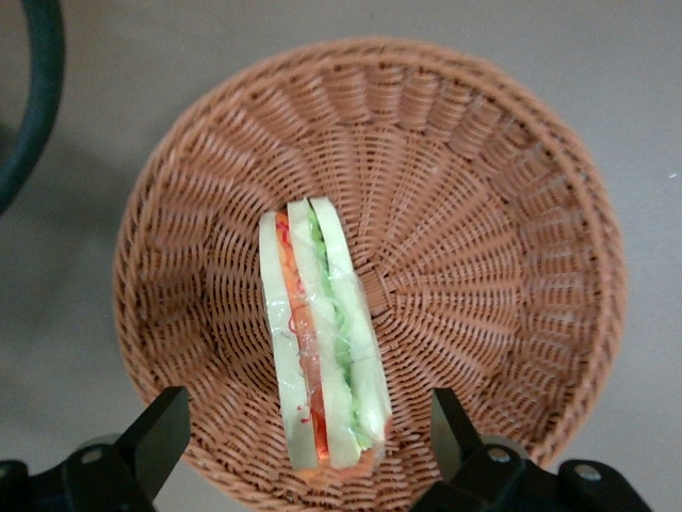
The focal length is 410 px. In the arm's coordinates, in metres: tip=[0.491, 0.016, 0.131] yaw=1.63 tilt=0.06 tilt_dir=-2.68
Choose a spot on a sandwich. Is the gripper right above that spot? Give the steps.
Sandwich: at (321, 341)
Going straight down, the gripper lands at: (320, 357)
Offset right in the picture ≈ 0.000 m
Offset up in the picture ≈ 0.007 m
Picture right, in the arm's axes = (cos(yaw), sin(yaw)) = (cos(1.63), sin(1.63)) = (-0.059, 0.998)
Picture up, in the arm's axes = (-sin(yaw), cos(yaw)) = (-0.998, -0.059)
Move = offset right × picture right + offset up × picture up = 0.000 × (-0.059, 0.998) + 0.007 × (-0.998, -0.059) = (-0.007, 0.000) m
Goal = tip + move = (0.491, 0.016) + (-0.007, 0.000) = (0.484, 0.016) m
Length of the move = √((-0.007)² + 0.000²) = 0.007 m
Lined up (within 0.02 m)? 0.007 < 0.02, so yes
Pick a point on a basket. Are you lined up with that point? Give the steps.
Basket: at (480, 268)
Going straight down, the gripper lands at: (320, 357)
Offset right in the picture ≈ 0.100 m
Offset up in the picture ≈ 0.034 m
Picture right, in the arm's axes = (cos(yaw), sin(yaw)) = (cos(1.63), sin(1.63)) = (-0.059, 0.998)
Picture up, in the arm's axes = (-sin(yaw), cos(yaw)) = (-0.998, -0.059)
Move = offset right × picture right + offset up × picture up = 0.100 × (-0.059, 0.998) + 0.034 × (-0.998, -0.059) = (-0.040, 0.098) m
Goal = tip + move = (0.491, 0.016) + (-0.040, 0.098) = (0.451, 0.114) m
Length of the move = √((-0.040)² + 0.098²) = 0.106 m
Lined up (within 0.02 m)? 0.106 ≥ 0.02, so no
